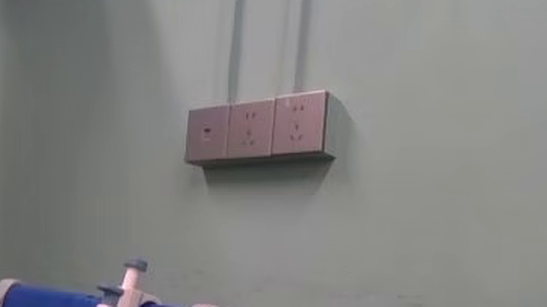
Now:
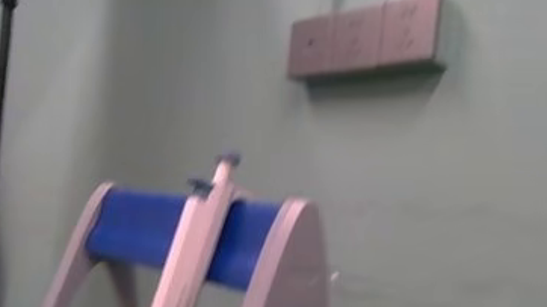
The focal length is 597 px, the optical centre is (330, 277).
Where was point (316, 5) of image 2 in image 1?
[212, 95]
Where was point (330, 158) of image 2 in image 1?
[228, 238]
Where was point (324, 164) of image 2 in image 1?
[223, 244]
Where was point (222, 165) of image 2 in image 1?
[131, 272]
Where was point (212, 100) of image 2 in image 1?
[109, 180]
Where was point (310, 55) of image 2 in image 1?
[207, 142]
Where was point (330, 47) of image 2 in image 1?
[225, 136]
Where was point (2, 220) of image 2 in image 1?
out of view
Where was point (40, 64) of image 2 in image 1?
out of view
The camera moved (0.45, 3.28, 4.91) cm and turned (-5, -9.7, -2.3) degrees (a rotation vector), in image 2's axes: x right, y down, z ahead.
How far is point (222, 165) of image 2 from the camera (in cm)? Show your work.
In image 1: (131, 272)
Lens distortion: small
With the camera's turn undone = (131, 272) rotated by (5, 9.7, 2.3) degrees = (239, 215)
Disparity in y = 215 - 165 = 50 px
Pixels from centre = 215 - 277 = -62 px
Depth = (focal length · move down - pixels from centre · move ahead) / disparity = (597 · 3.28 - (-62) · 4.91) / 50 = (1958.16 - (-304.42)) / 50 = 2262.58 / 50 = 45.3 cm
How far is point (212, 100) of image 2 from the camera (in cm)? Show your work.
In image 1: (109, 180)
Lens distortion: small
With the camera's turn undone = (109, 180) rotated by (5, 9.7, 2.3) degrees = (220, 125)
Disparity in y = 125 - 100 = 25 px
Pixels from centre = 125 - 277 = -152 px
Depth = (focal length · move down - pixels from centre · move ahead) / disparity = (597 · 3.28 - (-152) · 4.91) / 25 = (1958.16 - (-746.32)) / 25 = 2704.48 / 25 = 108.2 cm
